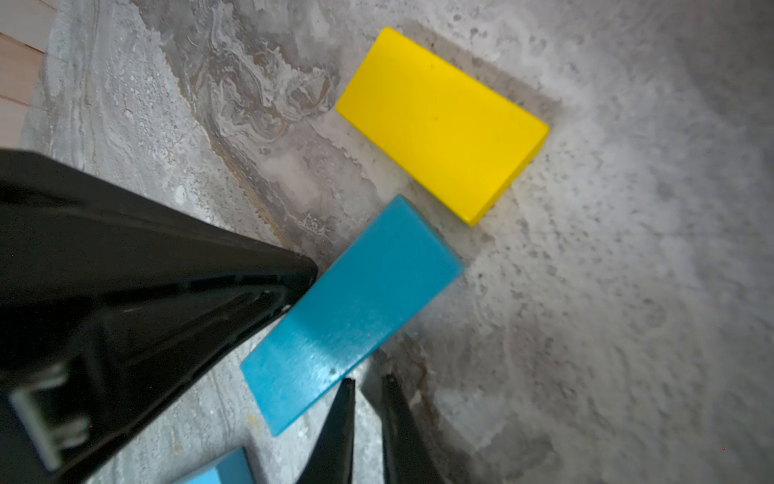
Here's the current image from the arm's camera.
[request] alignment move for the short yellow block at (452, 132)?
(A) left by 0.022 metres, up by 0.079 metres
(B) right by 0.022 metres, up by 0.079 metres
(C) left by 0.022 metres, down by 0.079 metres
(D) right by 0.022 metres, down by 0.079 metres
[reply] (B) right by 0.022 metres, up by 0.079 metres
[request] The short yellow block at (452, 132): still ahead of the fingertips after they advance 0.044 metres in the direction they face?
(A) Yes
(B) No
[reply] (B) No
